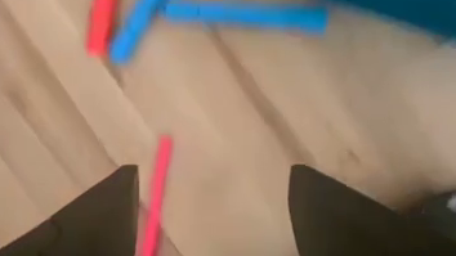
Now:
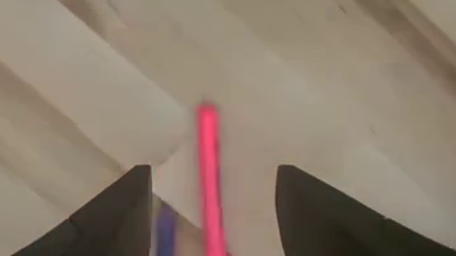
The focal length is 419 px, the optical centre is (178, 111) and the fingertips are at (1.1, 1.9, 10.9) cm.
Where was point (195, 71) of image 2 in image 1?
[165, 117]
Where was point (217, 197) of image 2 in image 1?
[161, 191]
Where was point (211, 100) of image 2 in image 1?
[170, 134]
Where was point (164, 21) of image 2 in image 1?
[156, 89]
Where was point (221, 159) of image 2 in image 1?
[168, 168]
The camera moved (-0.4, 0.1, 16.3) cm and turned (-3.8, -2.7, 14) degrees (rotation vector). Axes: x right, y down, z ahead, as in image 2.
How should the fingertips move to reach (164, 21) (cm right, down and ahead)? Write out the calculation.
In image 1: (156, 89)
Lens distortion: small
Without the rotation = (156, 89) rotated by (3.8, 2.7, -14) degrees = (167, 65)
Shift in y = 65 - 21 = 44 px
Pixels from centre = 65 - 111 = -46 px
Depth = (focal length · move down - pixels from centre · move ahead) / shift = (419 · 0.1 - (-46) · 16.3) / 44 = (41.9 - (-749.8)) / 44 = 791.7 / 44 = 18.0 cm
Right of the camera = (x - centre x) · depth / focal length = (164 - 178) · 18.0 / 419 = -0.6 cm
Down from the camera = (y - centre y) · depth / focal length = (21 - 111) · 18.0 / 419 = -3.9 cm
From the fingertips = (right, down, depth) - fingertips = (-0.6, -3.9, 18.0) - (1.1, 1.9, 10.9) = (-1.7, -5.8, 7.1) cm
Between the fingers? no
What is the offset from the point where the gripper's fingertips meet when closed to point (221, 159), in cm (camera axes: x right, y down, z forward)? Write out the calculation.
In image 1: (168, 168)
Lens distortion: small
Without the rotation = (168, 168) rotated by (3.8, 2.7, -14) degrees = (198, 139)
Shift in x = 198 - 221 = -23 px
Pixels from centre = 198 - 178 = 20 px
Depth = (focal length · move right - pixels from centre · move ahead) / shift = (419 · (-0.4) - 20 · 16.3) / (-23) = (-167.6 - 326) / (-23) = -493.6 / (-23) = 21.5 cm
Right of the camera = (x - centre x) · depth / focal length = (221 - 178) · 21.5 / 419 = 2.2 cm
Down from the camera = (y - centre y) · depth / focal length = (159 - 111) · 21.5 / 419 = 2.5 cm
From the fingertips = (right, down, depth) - fingertips = (2.2, 2.5, 21.5) - (1.1, 1.9, 10.9) = (1.1, 0.6, 10.6) cm
Between the fingers? no
